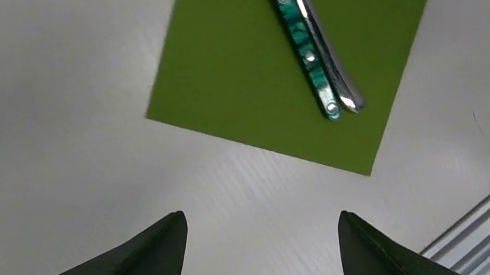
measured fingertip distance to the lime-green square paper napkin at 230,83: 16 cm
